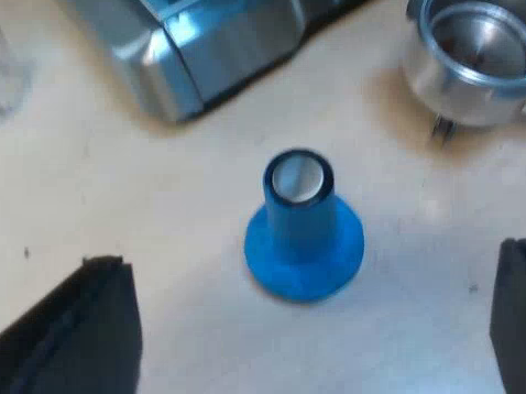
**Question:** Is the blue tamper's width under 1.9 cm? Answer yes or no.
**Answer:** No

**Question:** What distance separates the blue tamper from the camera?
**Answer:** About 24.9 cm

